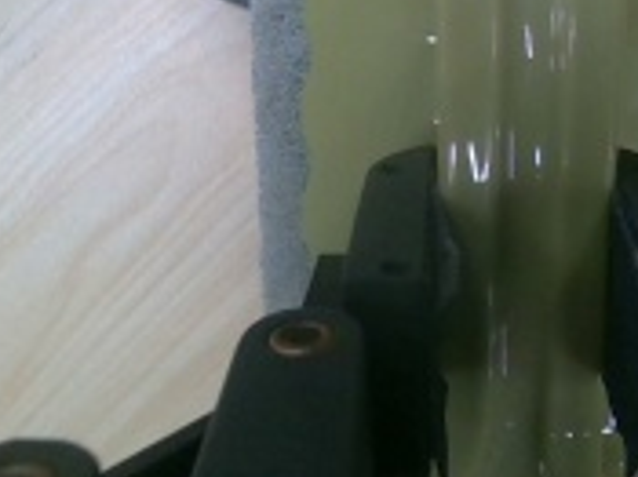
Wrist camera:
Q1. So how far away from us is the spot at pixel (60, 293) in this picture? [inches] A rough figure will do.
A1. 10 in

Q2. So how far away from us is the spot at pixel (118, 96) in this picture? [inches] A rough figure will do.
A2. 9 in

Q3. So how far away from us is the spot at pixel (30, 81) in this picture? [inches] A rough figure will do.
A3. 9 in

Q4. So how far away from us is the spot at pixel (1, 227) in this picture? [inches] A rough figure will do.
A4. 10 in

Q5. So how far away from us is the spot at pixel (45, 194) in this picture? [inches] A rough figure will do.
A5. 10 in

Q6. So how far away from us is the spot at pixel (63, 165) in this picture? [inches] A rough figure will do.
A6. 10 in

